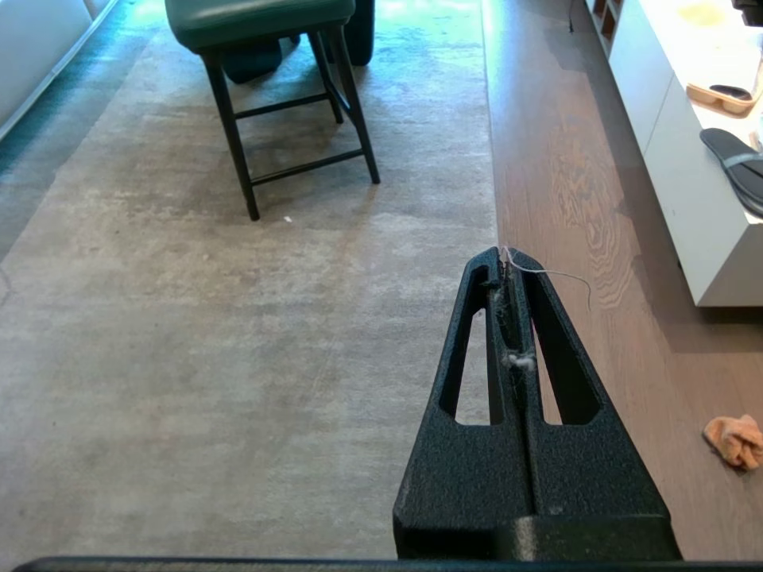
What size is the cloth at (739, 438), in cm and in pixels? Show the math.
True size ≈ 11.0 cm
Endpoints: (719, 456), (757, 423)
Size in the image = √((757 − 719)² + (456 − 423)²) = 50 px
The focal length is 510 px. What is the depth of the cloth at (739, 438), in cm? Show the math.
Distance = focal length × true size ÷ size in the image = 510 × 11.0 ÷ 50 = 112.2 cm
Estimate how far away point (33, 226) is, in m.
1.58
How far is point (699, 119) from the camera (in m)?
1.26
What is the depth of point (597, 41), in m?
2.31
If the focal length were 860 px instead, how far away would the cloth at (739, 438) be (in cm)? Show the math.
Distance = focal length × true size ÷ size in the image = 860 × 11.0 ÷ 50 = 189.2 cm
